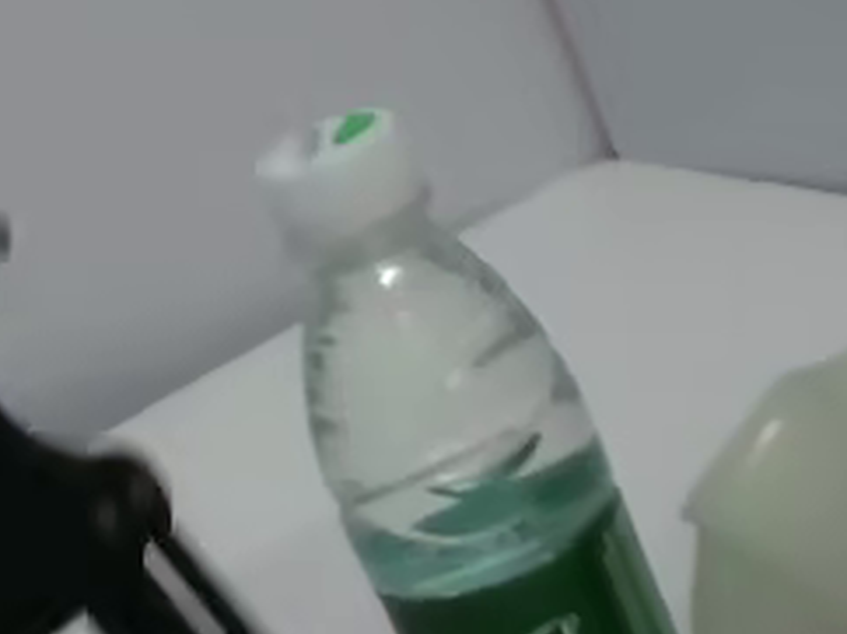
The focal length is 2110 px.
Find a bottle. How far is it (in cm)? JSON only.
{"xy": [463, 464], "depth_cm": 44.2}
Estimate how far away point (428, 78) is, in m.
0.91
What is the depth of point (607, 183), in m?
0.91
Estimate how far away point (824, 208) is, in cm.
78.4
